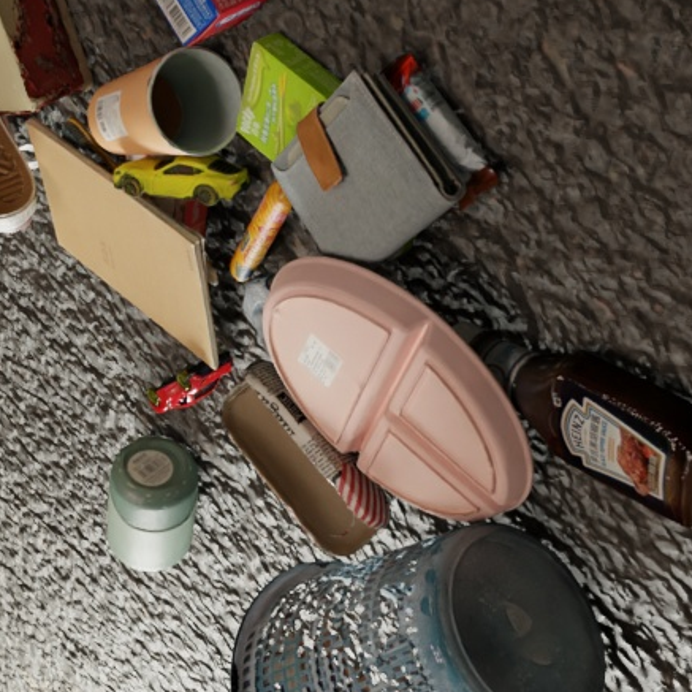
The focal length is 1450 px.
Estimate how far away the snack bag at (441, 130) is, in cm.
90.4
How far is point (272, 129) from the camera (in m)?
0.970
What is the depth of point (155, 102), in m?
1.042
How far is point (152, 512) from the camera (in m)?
1.315
